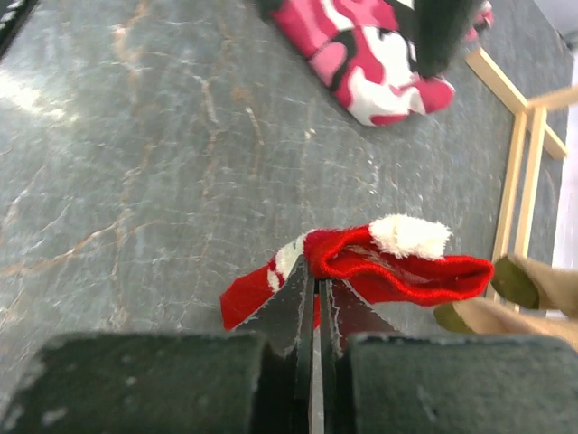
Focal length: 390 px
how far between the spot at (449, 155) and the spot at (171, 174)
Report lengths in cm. about 33.9 centimeters
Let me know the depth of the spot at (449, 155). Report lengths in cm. about 47.1 centimeters
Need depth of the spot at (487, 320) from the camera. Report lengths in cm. about 33.7 centimeters
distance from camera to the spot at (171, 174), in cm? about 29.3 centimeters
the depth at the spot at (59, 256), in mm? about 253 millimeters
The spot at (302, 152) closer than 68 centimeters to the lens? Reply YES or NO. YES
